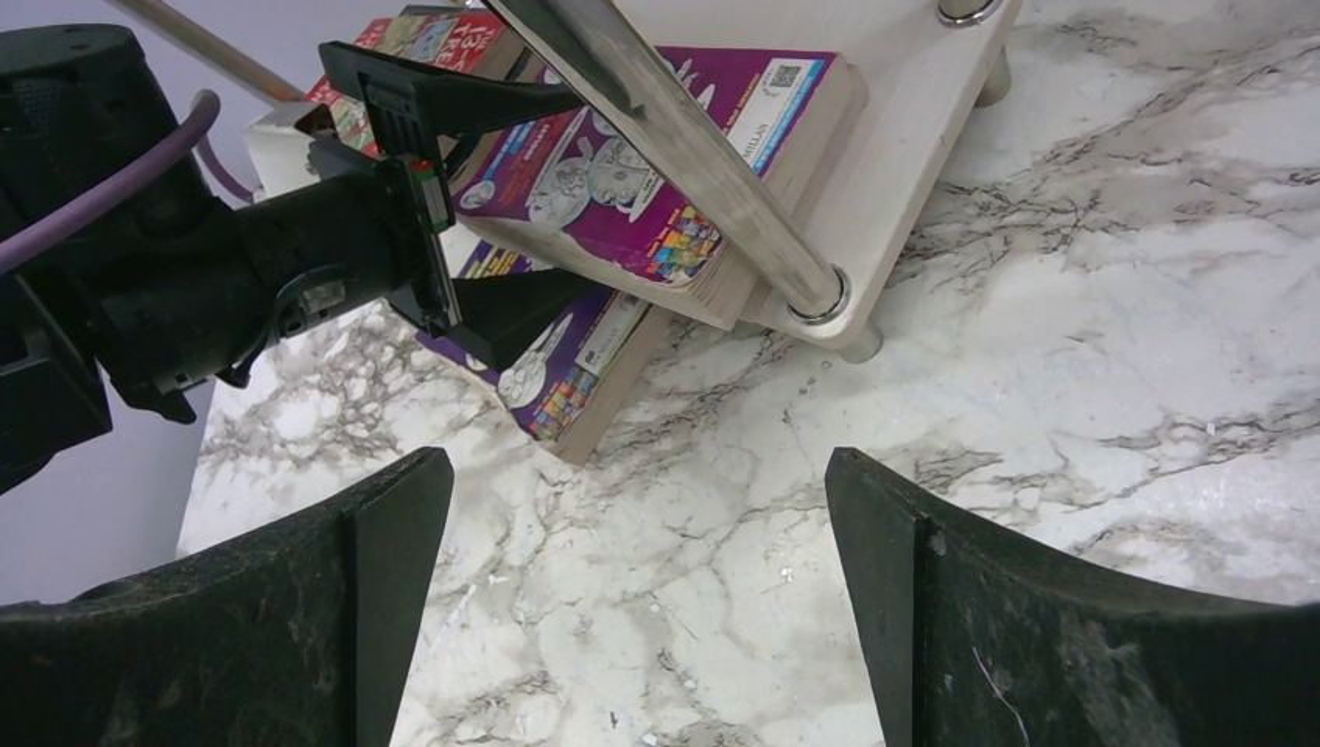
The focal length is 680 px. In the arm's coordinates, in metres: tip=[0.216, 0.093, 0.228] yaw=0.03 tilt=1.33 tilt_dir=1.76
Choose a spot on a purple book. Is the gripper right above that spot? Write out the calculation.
Purple book: pixel (565, 179)
Where the gripper would land: (903, 568)
Offset right in the picture ≈ -0.111 m
Offset up in the picture ≈ 0.194 m
Picture right, in the arm's axes = (cos(yaw), sin(yaw)) = (cos(0.03), sin(0.03)) = (1.000, 0.030)
Picture up, in the arm's axes = (-sin(yaw), cos(yaw)) = (-0.030, 1.000)
Move = offset right * picture right + offset up * picture up = -0.111 * (1.000, 0.030) + 0.194 * (-0.030, 1.000) = (-0.117, 0.191) m
New position = tip + move = (0.216, 0.093) + (-0.117, 0.191) = (0.099, 0.284) m
Length of the move = sqrt((-0.117)^2 + 0.191^2) = 0.224 m
Lined up (within 0.02 m)? 0.224 >= 0.02, so no
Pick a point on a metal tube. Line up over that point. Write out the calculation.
Metal tube: pixel (575, 31)
Where the gripper would land: (903, 568)
Offset right in the picture ≈ 0.001 m
Offset up in the picture ≈ 0.106 m
Picture right, in the arm's axes = (cos(yaw), sin(yaw)) = (cos(0.03), sin(0.03)) = (1.000, 0.030)
Picture up, in the arm's axes = (-sin(yaw), cos(yaw)) = (-0.030, 1.000)
Move = offset right * picture right + offset up * picture up = 0.001 * (1.000, 0.030) + 0.106 * (-0.030, 1.000) = (-0.002, 0.106) m
New position = tip + move = (0.216, 0.093) + (-0.002, 0.106) = (0.214, 0.199) m
Length of the move = sqrt((-0.002)^2 + 0.106^2) = 0.106 m
Lined up already (within 0.02 m)? 0.106 >= 0.02, so no
